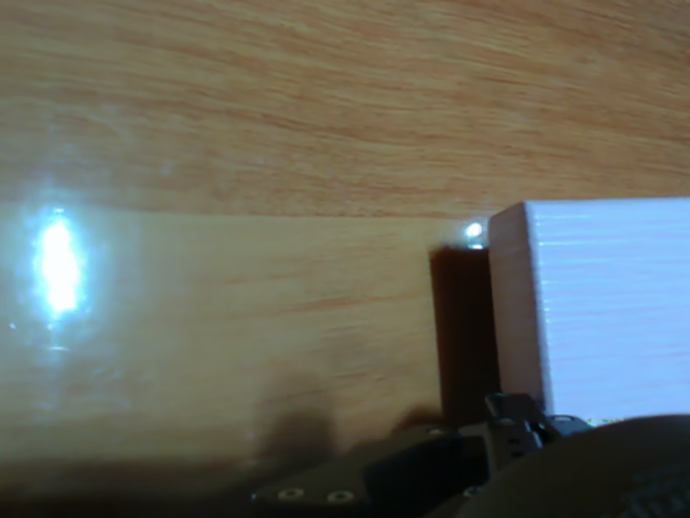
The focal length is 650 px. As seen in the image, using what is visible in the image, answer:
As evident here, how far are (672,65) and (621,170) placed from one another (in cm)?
8.0

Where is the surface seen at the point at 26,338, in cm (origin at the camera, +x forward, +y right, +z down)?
(20.1, -9.3, 2.4)

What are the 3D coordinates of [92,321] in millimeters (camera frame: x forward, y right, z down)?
(209, -78, 19)

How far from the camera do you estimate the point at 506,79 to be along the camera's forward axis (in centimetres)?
29.6

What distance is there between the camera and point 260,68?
245 mm

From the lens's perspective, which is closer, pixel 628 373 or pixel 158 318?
pixel 628 373

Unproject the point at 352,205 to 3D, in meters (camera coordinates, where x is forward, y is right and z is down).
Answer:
(0.253, 0.003, -0.021)

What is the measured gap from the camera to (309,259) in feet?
0.796

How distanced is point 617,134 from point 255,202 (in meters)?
0.197

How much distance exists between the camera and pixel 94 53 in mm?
220

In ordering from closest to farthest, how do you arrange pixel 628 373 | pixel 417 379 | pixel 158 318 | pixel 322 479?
pixel 322 479 → pixel 628 373 → pixel 158 318 → pixel 417 379

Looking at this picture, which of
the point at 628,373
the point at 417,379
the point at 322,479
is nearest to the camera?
the point at 322,479

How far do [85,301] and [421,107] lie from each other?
5.94 inches

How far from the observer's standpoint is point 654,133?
1.104 ft

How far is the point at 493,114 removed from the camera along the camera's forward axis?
0.290 m

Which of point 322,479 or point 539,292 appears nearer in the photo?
point 322,479

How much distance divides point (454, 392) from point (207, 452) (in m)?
0.100

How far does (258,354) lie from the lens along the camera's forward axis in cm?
23.0

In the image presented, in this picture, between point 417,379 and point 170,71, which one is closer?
point 170,71

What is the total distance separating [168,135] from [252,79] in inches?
1.51

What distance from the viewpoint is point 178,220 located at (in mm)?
224

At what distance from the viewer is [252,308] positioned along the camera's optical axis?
23.1 centimetres

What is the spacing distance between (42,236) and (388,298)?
121 millimetres
